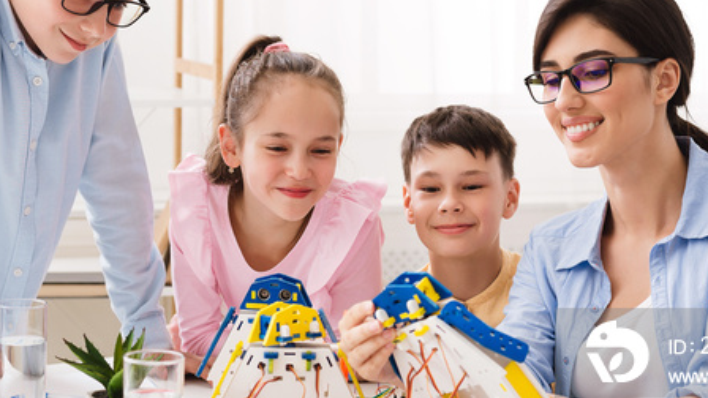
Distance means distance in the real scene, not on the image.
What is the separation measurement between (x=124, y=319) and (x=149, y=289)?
0.08 metres

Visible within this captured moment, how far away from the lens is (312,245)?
215 centimetres

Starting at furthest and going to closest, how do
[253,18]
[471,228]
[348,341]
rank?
1. [253,18]
2. [471,228]
3. [348,341]

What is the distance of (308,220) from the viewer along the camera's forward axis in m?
2.20

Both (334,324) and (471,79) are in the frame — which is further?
(471,79)

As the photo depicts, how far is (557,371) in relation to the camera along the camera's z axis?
6.10ft

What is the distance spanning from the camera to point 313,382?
53.4 inches

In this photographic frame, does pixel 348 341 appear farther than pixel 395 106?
No

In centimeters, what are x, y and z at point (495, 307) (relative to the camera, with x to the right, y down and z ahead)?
(29, 22, 224)

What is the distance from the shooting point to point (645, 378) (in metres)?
1.78

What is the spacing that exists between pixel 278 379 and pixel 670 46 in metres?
0.91

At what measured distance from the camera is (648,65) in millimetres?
1800

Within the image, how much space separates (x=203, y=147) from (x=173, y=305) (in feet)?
1.73

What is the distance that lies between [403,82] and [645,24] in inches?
70.9

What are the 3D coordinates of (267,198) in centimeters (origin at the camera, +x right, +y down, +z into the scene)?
(-16, 0, 207)

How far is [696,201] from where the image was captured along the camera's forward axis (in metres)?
1.78

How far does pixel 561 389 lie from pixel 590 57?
21.8 inches

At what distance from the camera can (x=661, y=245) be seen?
1.78 m

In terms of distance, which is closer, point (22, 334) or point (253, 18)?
point (22, 334)

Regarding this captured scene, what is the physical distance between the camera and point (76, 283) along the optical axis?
3.00 metres

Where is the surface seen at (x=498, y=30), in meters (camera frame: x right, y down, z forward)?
(0.47, -0.55, 3.57)

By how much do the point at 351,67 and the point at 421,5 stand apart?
30 cm

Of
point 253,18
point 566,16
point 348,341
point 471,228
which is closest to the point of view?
point 348,341
